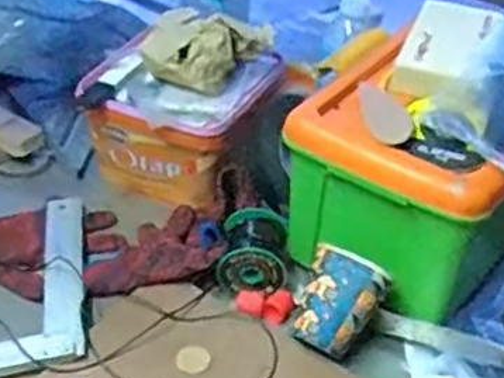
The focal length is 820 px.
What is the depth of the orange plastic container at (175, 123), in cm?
95.9
